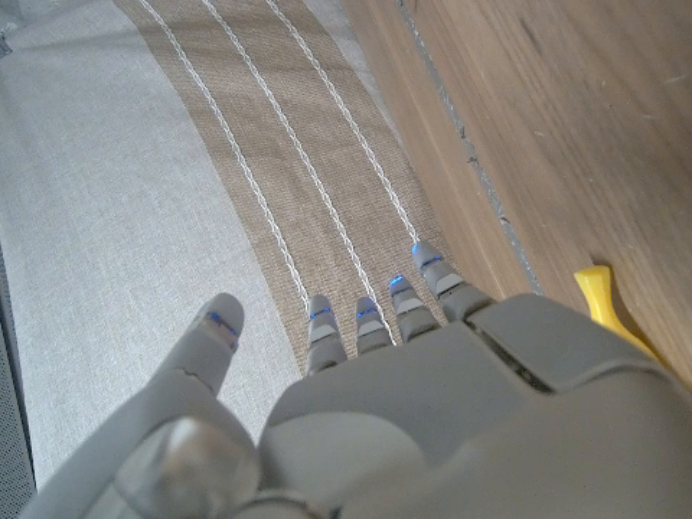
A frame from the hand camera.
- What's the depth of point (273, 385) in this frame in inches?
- about 20.5 in
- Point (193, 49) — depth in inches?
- about 27.0 in
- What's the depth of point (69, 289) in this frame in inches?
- about 23.8 in
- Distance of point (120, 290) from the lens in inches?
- about 23.3 in
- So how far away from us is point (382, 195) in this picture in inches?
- about 22.0 in
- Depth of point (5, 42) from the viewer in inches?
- about 29.8 in
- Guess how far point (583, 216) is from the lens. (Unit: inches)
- about 6.7 in
